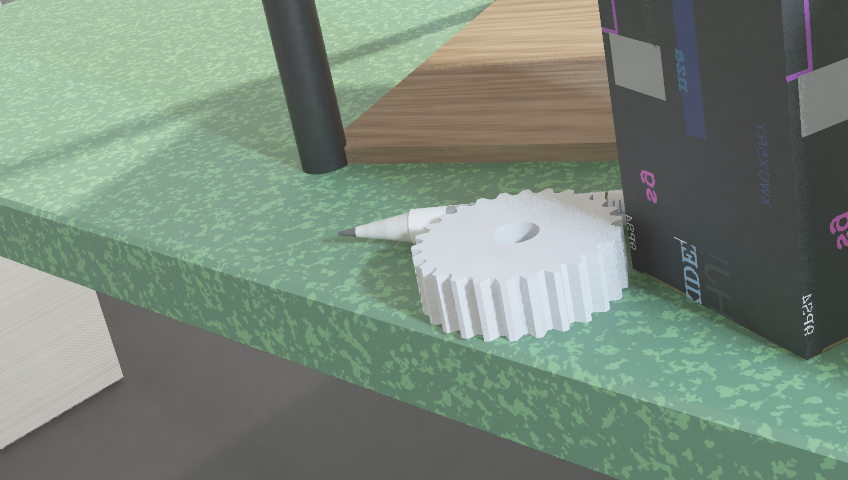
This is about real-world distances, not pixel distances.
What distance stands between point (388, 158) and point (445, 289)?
13.3cm

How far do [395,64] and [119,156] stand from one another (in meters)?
0.128

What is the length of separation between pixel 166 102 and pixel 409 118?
0.152 meters

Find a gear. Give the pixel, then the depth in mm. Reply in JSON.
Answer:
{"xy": [521, 264], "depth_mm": 326}

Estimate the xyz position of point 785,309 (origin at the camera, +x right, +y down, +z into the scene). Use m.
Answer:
(0.082, 0.016, 0.292)

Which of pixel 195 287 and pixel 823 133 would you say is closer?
pixel 823 133

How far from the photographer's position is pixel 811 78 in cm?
26.7

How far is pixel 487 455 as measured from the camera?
1342 mm

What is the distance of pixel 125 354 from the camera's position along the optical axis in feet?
5.607

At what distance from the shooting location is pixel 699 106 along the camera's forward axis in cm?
29.4

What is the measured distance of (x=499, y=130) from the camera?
448 millimetres

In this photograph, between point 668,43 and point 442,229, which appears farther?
point 442,229

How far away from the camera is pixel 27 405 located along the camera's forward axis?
155.1cm

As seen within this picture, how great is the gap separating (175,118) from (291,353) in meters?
0.194

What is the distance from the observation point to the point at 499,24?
571mm

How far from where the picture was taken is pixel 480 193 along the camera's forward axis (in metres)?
0.417

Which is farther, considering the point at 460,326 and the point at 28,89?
the point at 28,89

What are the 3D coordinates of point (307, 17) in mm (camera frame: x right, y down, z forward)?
(-40, -76, 439)
